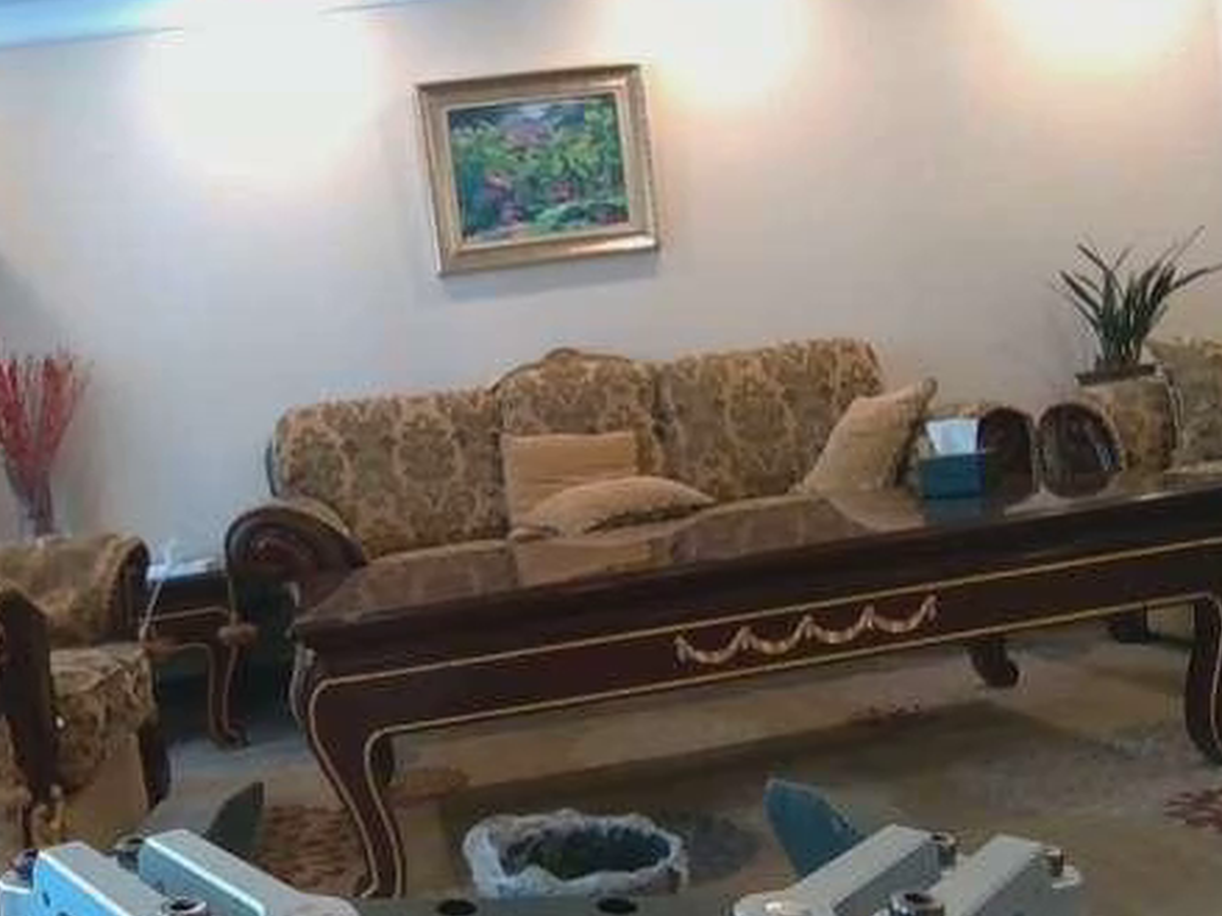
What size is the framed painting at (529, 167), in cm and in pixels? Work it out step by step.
Physical size ≈ 78.3 cm
Edges: (430, 180), (649, 153)
Apparent size = sqrt((649 - 430)^2 + (180 - 153)^2) = 221 px
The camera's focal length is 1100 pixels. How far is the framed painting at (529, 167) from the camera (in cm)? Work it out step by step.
Distance from the camera = focal length * physical size / apparent size = 1100 * 78.3 / 221 = 389.7 cm
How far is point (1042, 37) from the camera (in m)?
4.00
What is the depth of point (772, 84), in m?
3.92
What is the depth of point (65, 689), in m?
1.82
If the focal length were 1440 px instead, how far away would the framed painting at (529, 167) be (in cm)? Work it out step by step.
Distance from the camera = focal length * physical size / apparent size = 1440 * 78.3 / 221 = 510.2 cm
